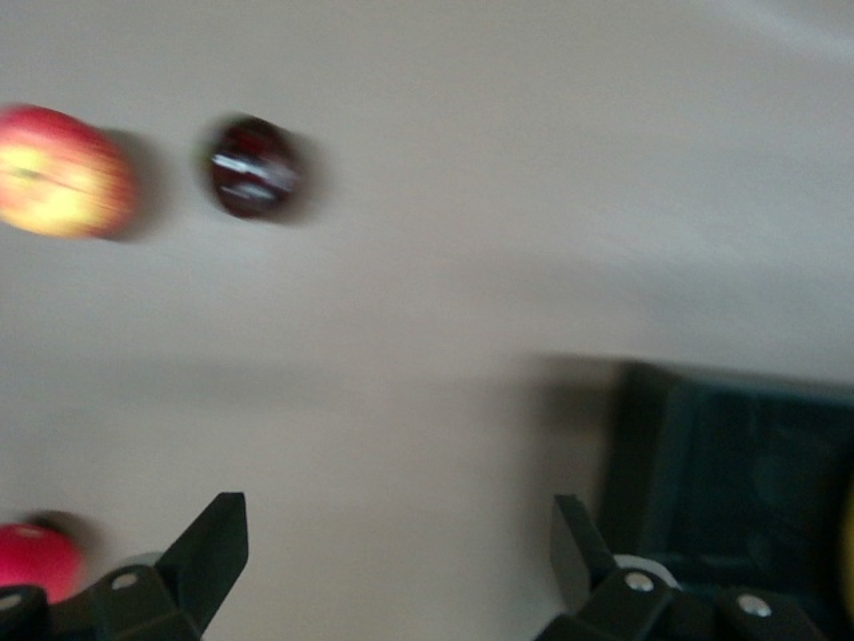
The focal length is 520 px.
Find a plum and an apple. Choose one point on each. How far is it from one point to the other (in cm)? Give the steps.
Plum: at (251, 167), depth ≈ 29.8 cm
Apple: at (60, 172), depth ≈ 28.6 cm
Difference across the image ≈ 10.3 cm
Depth difference = 29.8 − 28.6 = 1.2 cm
Straight-line distance = √(difference across the image² + depth difference²) = √(10.3² + 1.2²) = 10.4 cm
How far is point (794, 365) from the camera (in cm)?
36.8
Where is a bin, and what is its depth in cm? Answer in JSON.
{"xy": [739, 468], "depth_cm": 37.9}
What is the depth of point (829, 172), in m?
0.35
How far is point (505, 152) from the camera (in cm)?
34.6
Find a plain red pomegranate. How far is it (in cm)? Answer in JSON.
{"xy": [35, 561], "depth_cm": 33.8}
